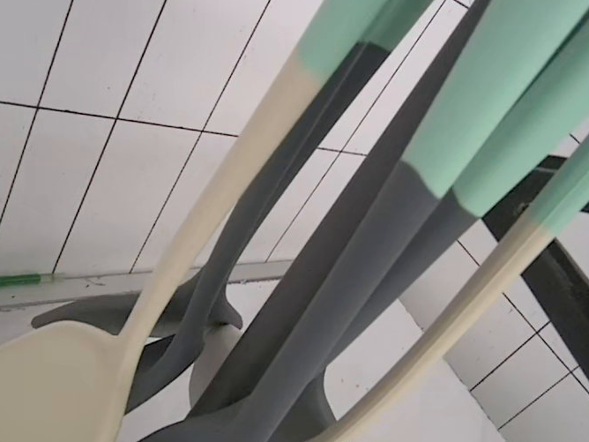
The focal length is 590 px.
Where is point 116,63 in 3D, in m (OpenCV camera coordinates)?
(-0.116, -0.093, 0.393)

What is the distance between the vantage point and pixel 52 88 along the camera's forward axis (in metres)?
0.374

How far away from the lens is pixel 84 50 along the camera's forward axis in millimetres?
372

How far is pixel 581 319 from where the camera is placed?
19.4 cm

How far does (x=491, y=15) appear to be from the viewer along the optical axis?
9.4 cm

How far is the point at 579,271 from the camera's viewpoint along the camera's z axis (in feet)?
0.662

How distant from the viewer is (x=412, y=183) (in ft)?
0.346

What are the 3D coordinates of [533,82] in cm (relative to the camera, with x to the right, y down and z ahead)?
(3.7, -1.9, 9.9)

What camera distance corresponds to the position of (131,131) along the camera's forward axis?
1.435ft

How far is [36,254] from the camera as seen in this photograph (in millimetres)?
456

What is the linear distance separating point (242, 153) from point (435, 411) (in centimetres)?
56.1

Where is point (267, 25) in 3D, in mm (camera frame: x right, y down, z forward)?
(-21, -128, 449)

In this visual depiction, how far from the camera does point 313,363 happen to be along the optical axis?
0.414 feet
